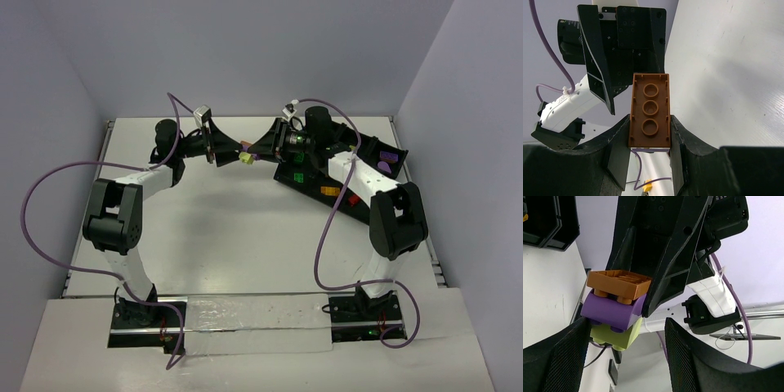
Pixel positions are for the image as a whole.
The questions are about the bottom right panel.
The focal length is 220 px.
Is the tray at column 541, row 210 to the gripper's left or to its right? left
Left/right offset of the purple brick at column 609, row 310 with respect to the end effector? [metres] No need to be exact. left: 0.01
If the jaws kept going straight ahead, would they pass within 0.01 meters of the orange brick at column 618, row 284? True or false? false
